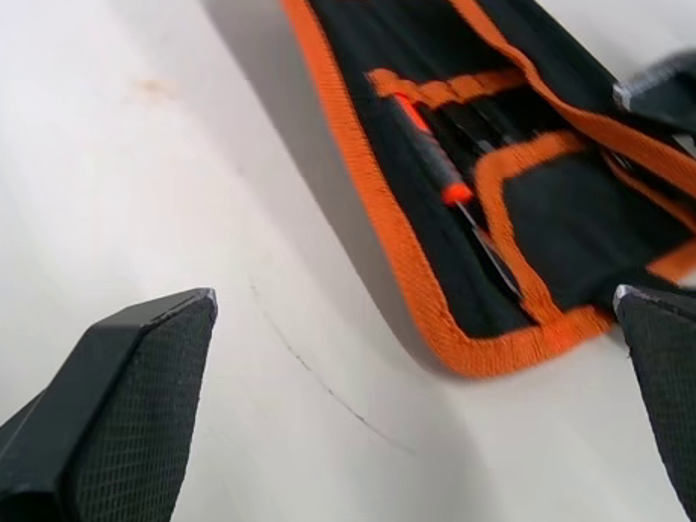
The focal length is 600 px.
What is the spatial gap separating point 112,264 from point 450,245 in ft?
0.276

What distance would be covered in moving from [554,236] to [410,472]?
86 mm

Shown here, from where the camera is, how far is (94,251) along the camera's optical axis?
13.9cm

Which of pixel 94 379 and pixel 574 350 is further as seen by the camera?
pixel 574 350

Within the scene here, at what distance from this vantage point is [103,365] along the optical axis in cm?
6.9

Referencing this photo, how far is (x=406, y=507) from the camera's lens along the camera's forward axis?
12.6 centimetres

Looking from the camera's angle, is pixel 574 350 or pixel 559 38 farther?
pixel 559 38

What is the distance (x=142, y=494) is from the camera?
0.073 meters

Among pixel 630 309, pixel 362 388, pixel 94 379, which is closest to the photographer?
pixel 94 379

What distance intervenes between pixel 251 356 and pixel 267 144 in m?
0.067

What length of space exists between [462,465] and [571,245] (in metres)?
0.078

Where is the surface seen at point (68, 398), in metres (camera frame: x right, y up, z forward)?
(-0.030, -0.015, 0.065)

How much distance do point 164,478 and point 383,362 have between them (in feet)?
0.237

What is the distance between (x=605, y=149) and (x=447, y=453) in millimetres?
127

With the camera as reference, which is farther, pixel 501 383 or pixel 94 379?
pixel 501 383

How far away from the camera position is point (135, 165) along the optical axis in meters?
0.157

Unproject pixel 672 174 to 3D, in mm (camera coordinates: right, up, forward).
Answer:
(107, 28, 192)

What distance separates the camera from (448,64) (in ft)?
0.688

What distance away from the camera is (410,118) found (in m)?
0.177

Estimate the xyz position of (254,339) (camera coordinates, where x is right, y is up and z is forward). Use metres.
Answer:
(-0.021, -0.018, 0.139)

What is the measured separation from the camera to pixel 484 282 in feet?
0.516

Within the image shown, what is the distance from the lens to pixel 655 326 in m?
0.088

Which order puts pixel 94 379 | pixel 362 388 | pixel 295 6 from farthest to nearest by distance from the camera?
pixel 295 6 → pixel 362 388 → pixel 94 379
